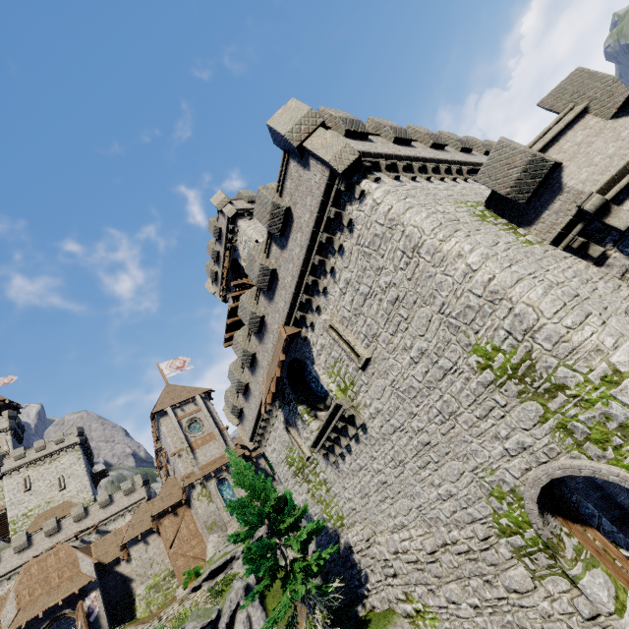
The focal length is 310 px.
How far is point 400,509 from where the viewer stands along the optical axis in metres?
12.7

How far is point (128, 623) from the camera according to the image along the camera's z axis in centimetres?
2711

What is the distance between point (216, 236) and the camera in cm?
3019

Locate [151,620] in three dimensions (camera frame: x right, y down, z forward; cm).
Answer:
(-1288, 2424, 2491)

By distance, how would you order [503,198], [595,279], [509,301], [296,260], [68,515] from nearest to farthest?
1. [509,301]
2. [595,279]
3. [503,198]
4. [296,260]
5. [68,515]

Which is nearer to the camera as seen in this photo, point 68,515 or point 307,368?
point 307,368

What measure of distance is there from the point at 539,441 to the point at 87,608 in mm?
39152

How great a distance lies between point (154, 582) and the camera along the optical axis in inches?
1167

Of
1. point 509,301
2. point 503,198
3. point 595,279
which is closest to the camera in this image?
point 509,301

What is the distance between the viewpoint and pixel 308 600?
1309 cm

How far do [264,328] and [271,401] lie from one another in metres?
4.21

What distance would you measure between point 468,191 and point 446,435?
9408 mm

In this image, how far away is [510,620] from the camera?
9305 mm

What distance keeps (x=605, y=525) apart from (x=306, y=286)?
12066mm

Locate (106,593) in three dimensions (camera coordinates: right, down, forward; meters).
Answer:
(-20.25, 27.15, 30.64)

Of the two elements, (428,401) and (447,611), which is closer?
(428,401)

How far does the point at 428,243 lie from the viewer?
8945 millimetres

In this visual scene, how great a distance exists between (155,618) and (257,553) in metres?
20.9

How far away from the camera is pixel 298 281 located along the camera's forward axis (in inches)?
528

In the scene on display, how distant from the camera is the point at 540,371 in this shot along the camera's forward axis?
756 cm

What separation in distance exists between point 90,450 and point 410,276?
7299 cm

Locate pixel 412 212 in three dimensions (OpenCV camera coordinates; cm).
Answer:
(289, -300, 929)
